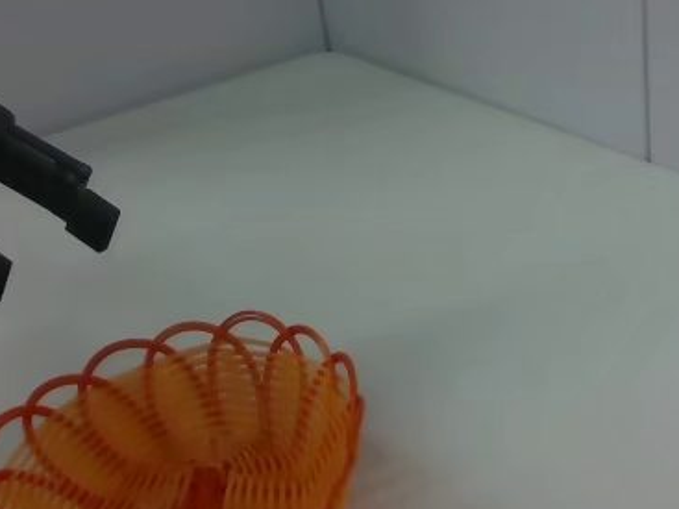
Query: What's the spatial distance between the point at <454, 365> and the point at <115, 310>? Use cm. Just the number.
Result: 20.0
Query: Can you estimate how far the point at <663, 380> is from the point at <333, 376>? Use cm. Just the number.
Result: 13.4
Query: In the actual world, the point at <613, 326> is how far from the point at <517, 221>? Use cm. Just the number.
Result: 12.4
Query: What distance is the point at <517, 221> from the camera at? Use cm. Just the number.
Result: 60.9
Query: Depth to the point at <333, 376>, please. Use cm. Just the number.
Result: 44.9
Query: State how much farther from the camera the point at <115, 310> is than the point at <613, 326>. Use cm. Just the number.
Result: 9.7
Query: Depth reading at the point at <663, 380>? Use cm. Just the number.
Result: 45.6
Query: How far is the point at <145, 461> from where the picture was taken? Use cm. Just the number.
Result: 44.9
